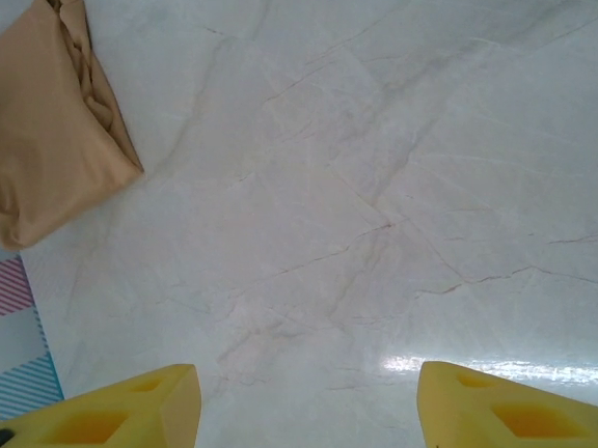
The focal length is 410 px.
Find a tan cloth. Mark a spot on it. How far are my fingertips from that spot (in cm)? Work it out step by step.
Where the fingertips would meet: at (306, 384), depth ≈ 9.3 cm
Tan cloth: at (54, 154), depth ≈ 44.5 cm
Ahead = object depth - fingertip depth = 44.5 - 9.3 = 35.2 cm
Right of the fingertips ≈ -27.2 cm
Down from the fingertips ≈ -11.9 cm
Straight-line distance = √(ahead² + right² + down²) = √(35.2² + (-27.2)² + (-11.9)²) = 46.0 cm
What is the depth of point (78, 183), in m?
0.433
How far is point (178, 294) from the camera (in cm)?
40.9
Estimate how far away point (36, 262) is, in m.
0.602
